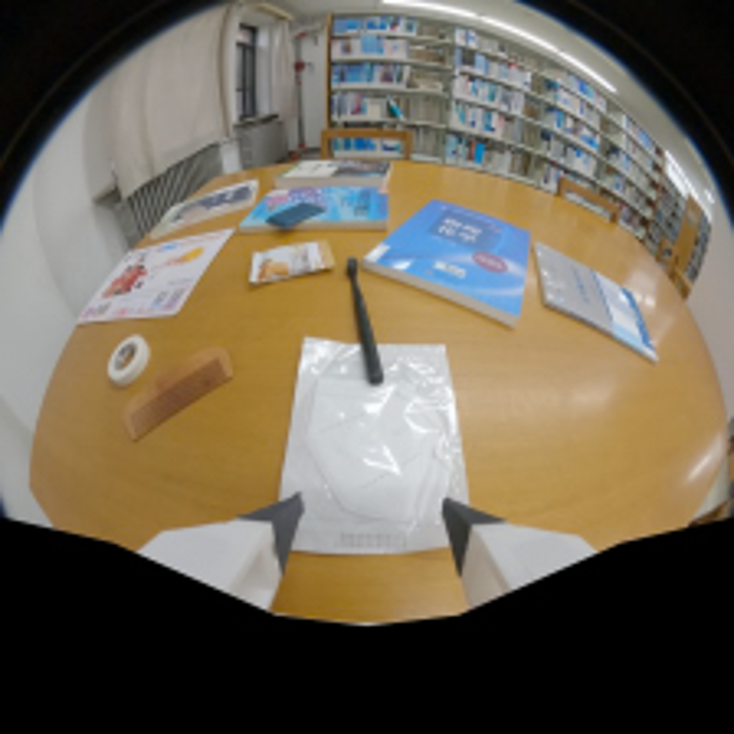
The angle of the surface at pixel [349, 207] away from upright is 89 deg.
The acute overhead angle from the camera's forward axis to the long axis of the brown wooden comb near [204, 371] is 50 deg.
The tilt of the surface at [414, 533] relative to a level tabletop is 1 deg.
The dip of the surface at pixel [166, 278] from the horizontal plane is 0 deg.
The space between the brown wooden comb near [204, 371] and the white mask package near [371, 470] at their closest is 7 cm.
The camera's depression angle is 54 deg.
